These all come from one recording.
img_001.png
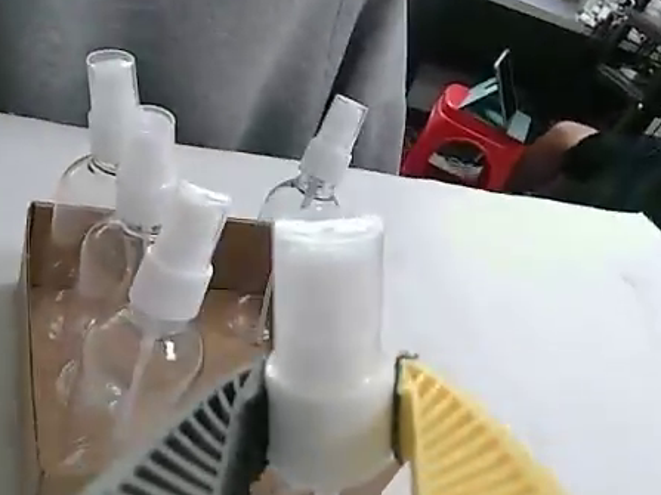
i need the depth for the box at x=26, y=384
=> Close to 28.1 centimetres.
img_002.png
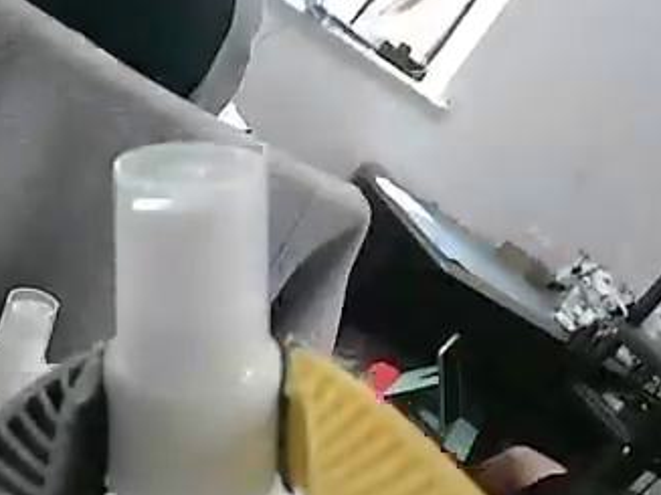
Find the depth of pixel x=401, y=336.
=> Roughly 212.5 centimetres.
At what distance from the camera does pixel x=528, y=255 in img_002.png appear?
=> Pixel x=528, y=255 in img_002.png sits about 239.7 centimetres away.
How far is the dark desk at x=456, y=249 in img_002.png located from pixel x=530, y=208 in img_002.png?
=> Best guess: 49.4 centimetres.
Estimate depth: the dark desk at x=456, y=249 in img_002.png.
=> I'd estimate 202.7 centimetres.
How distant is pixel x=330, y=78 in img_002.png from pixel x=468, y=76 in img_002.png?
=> Best guess: 33.9 centimetres.
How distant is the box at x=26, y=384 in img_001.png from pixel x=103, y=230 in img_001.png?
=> About 7.3 centimetres, straight-line.
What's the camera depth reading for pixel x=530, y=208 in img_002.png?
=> Around 244.3 centimetres.
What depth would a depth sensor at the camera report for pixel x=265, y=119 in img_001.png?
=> Depth: 58.9 centimetres.
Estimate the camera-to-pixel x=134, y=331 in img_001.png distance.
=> 22.4 centimetres or so.
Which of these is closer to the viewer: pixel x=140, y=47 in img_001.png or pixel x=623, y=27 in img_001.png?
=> Closer: pixel x=140, y=47 in img_001.png
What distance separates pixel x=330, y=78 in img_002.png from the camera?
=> Maybe 220.2 centimetres.
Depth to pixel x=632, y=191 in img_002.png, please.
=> 247.9 centimetres, roughly.
